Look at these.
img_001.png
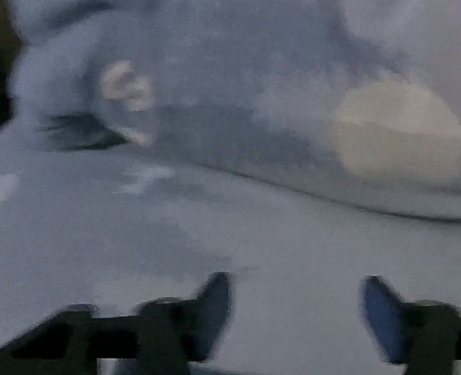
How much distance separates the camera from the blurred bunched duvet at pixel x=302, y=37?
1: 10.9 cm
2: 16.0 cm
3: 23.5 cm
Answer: 3
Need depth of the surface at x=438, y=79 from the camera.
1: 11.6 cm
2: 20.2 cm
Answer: 2
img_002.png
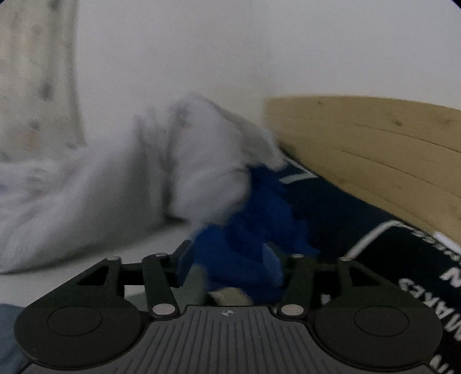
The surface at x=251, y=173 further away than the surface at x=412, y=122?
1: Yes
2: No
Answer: 1
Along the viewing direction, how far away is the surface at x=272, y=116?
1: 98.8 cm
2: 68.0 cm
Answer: 1
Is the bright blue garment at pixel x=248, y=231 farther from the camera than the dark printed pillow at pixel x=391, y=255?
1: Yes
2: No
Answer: 1
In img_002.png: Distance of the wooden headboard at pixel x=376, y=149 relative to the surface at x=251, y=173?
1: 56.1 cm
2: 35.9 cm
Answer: 2
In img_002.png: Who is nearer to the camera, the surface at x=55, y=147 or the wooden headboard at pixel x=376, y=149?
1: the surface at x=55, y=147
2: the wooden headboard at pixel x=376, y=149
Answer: 2
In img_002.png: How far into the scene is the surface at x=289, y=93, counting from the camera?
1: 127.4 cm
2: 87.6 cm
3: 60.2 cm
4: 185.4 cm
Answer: 2
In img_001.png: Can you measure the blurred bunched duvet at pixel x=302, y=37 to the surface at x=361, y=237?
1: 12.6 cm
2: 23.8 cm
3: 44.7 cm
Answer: 1
